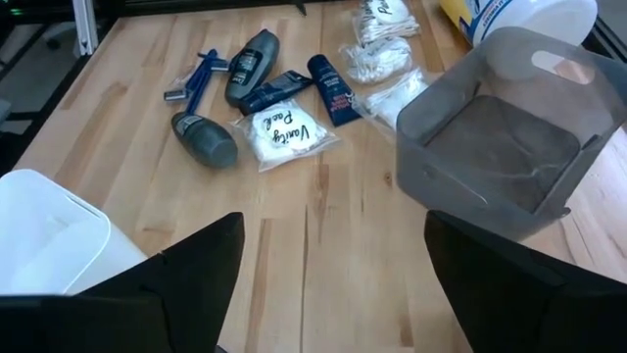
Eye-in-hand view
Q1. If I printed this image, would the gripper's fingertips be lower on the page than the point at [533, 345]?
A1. No.

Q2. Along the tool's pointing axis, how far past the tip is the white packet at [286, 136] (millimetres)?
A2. 239 mm from the fingertips.

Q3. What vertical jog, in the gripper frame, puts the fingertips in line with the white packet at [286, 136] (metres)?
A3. Move 0.027 m down.

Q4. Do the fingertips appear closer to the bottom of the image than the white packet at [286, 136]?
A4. Yes.

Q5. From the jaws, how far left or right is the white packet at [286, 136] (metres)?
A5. 0.038 m to the left, roughly.

